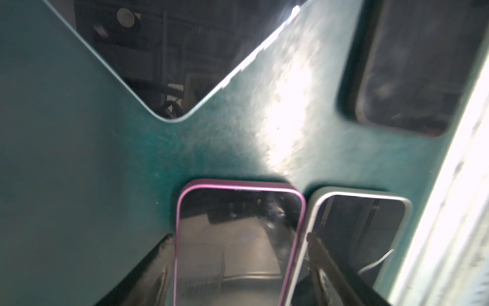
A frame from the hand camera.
### In the gripper frame, where vertically is the pink-rimmed phone compared with the gripper's line of pointing? Give it in cm.
Up by 0.8 cm

### Please estimate how far the pink-rimmed phone lies ahead of the gripper tips along its pointing axis. Give it in cm.
1.1 cm

